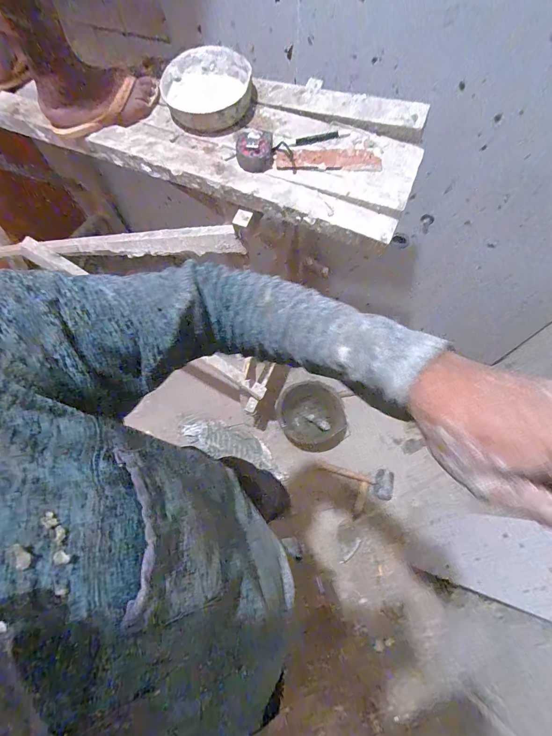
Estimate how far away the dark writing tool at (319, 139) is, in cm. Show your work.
Edge pixels: (294, 143), (339, 134)
Real size parallel to the image plane ≈ 8.8 cm
Size in pixels = sqrt((339 - 294)^2 + (143 - 134)^2) = 46 px
Focal length ≈ 340 px
Depth = focal length * real size / size in pixels = 340 * 8.8 / 46 = 65.0 cm
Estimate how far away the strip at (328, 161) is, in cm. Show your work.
Edge pixels: (275, 159), (381, 159)
Real size parallel to the image plane ≈ 20.2 cm
Size in pixels = 381 - 275 = 106 px
Depth = focal length * real size / size in pixels = 340 * 20.2 / 106 = 64.8 cm
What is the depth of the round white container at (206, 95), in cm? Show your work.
Edge pixels: (159, 90), (252, 90)
Real size parallel to the image plane ≈ 18.4 cm
Size in pixels = 252 - 159 = 93 px
Depth = focal length * real size / size in pixels = 340 * 18.4 / 93 = 67.3 cm
